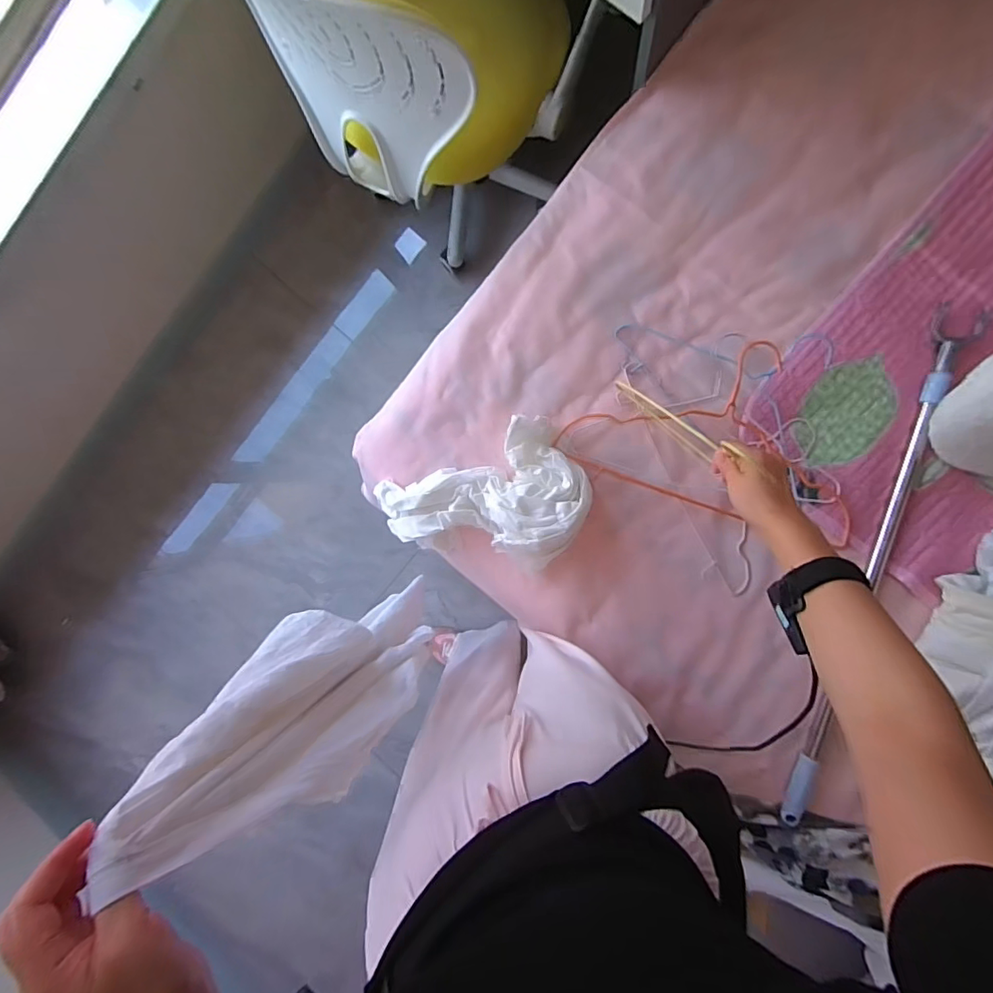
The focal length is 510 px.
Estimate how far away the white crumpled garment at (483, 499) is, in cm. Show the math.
Opposite edges: (403, 542), (571, 459)
Real size: about 28.8 cm
Size in the image = sqrt((571 - 403)^2 + (542 - 459)^2) = 187 px
Distance = focal length * real size / size in the image = 510 * 28.8 / 187 = 78.5 cm
